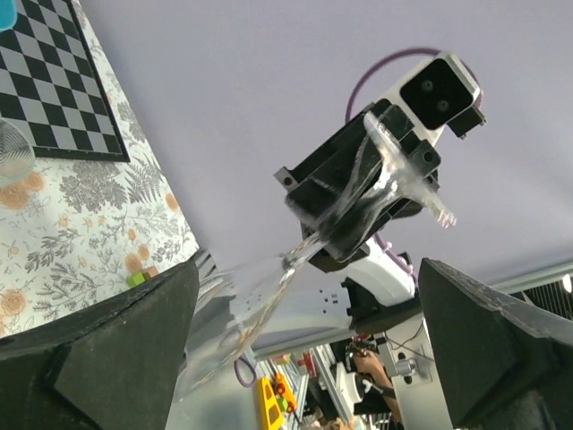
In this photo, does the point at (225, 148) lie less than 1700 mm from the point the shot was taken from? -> yes
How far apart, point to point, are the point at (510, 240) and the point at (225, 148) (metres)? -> It's about 0.665 m.
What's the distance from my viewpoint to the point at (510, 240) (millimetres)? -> 813 mm, roughly.
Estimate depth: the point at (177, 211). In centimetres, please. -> It's about 87.2 cm away.
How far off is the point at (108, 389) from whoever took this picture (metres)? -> Around 0.087 m.
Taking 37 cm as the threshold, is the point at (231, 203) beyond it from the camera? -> yes
